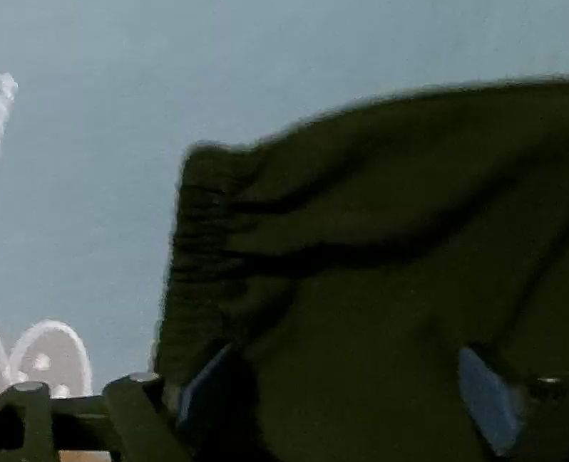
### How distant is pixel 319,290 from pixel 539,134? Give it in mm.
approx. 95 mm

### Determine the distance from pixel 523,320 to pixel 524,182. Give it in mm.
approx. 48 mm

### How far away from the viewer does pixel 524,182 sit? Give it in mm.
approx. 167 mm

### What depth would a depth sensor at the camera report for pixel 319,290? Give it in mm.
approx. 187 mm

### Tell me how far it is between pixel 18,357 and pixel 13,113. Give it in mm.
approx. 149 mm

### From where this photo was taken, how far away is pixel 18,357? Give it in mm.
approx. 238 mm

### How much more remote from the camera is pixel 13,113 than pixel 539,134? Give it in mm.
approx. 129 mm

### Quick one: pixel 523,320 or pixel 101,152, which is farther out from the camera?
pixel 101,152

